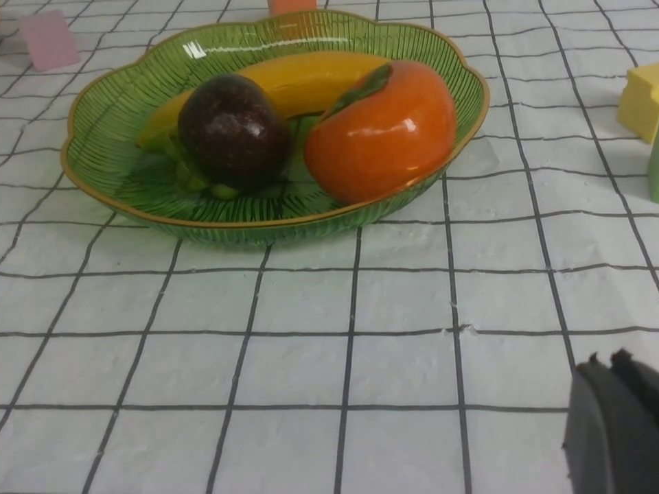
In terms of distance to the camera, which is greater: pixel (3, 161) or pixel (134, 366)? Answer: pixel (3, 161)
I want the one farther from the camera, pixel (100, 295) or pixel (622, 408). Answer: pixel (100, 295)
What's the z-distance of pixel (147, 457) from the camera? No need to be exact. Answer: 10 inches
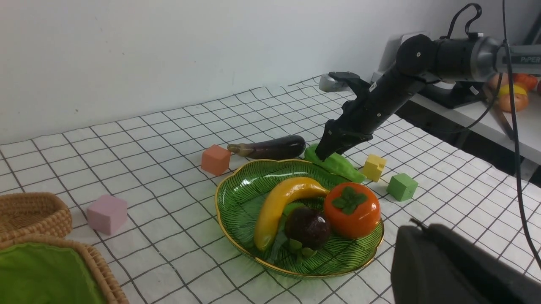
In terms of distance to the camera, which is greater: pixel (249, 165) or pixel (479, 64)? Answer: pixel (249, 165)
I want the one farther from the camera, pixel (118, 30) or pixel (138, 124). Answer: pixel (138, 124)
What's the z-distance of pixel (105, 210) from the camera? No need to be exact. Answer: 19 inches
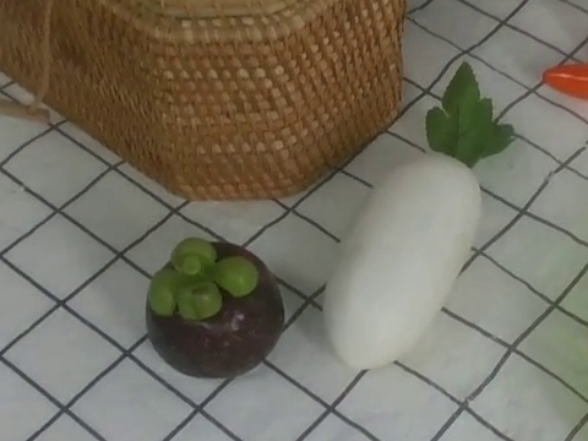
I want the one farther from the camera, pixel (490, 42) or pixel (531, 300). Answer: pixel (490, 42)
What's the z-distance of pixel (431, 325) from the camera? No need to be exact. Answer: 22 inches
